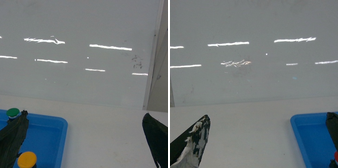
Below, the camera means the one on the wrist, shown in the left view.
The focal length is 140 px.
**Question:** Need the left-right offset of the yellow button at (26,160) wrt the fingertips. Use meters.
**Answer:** Left: 0.104 m.

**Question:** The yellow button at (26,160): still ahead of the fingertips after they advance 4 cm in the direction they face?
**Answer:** Yes.

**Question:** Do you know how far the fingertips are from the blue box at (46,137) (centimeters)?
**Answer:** 37.3 cm.

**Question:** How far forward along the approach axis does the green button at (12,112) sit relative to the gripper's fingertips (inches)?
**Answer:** 9.7 in.

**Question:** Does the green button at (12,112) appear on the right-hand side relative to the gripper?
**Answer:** No.

